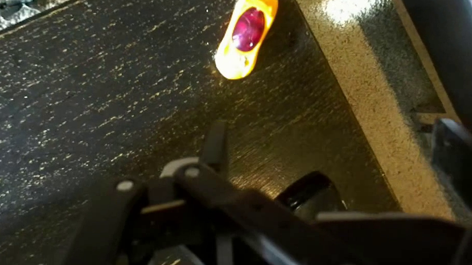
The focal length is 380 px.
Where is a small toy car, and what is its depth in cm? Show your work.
Pixel: (255, 6)
Edges: (228, 25), (263, 39)
Size in pixels = sqrt((263 - 228)^2 + (39 - 25)^2) = 38 px
True size ≈ 2.9 cm
Depth = focal length * true size / size in pixels = 380 * 2.9 / 38 = 29.0 cm
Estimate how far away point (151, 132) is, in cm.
27.6
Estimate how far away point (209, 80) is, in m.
0.292
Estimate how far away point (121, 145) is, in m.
0.269
